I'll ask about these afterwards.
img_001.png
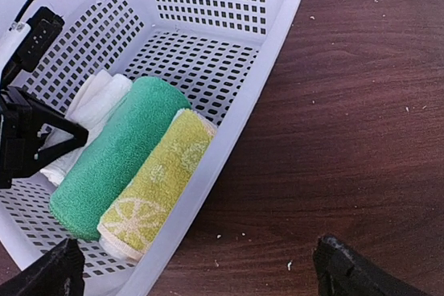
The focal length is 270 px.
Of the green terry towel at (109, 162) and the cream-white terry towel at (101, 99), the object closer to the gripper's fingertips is the green terry towel.
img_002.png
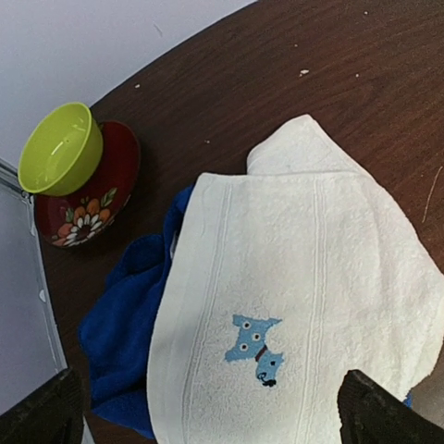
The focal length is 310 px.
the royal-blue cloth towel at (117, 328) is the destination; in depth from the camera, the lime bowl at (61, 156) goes closer
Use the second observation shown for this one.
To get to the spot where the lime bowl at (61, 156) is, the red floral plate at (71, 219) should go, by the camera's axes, 3 cm left, 8 cm up and 2 cm forward.
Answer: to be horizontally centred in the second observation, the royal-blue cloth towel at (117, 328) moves right.
